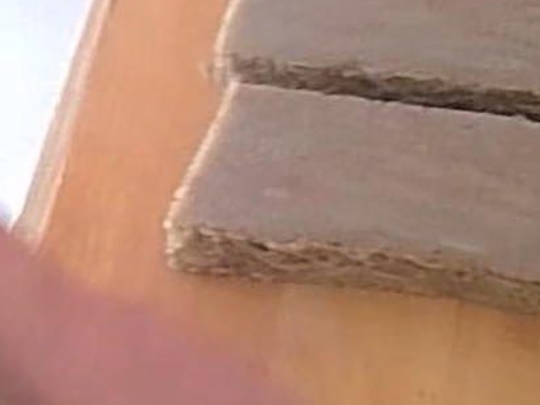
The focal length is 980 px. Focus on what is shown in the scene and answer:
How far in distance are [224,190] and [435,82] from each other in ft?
0.39

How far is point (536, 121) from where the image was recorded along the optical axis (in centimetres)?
48.1

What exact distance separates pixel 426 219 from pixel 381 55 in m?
0.09

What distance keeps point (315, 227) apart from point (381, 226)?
0.100 ft

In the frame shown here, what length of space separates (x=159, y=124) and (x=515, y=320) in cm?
21.0

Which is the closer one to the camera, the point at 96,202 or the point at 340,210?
the point at 340,210

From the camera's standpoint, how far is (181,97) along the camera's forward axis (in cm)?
53.1

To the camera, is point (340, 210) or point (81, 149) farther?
point (81, 149)

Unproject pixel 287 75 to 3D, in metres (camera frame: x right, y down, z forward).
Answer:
(0.008, -0.062, 0.489)

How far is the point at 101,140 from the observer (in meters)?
0.53

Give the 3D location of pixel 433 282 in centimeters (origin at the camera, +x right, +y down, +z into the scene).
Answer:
(7.8, 3.8, 47.3)

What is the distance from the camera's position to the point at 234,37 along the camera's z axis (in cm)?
48.9

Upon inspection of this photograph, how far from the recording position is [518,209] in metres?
0.46

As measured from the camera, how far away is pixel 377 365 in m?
0.48

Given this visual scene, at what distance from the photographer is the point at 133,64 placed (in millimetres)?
548

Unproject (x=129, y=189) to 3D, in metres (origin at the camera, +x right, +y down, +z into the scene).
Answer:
(-0.073, -0.007, 0.509)

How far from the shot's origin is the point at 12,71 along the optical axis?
59.32 inches

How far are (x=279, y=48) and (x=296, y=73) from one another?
15 mm

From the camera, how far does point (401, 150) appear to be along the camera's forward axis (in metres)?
0.47

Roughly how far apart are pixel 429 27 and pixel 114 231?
0.613 feet
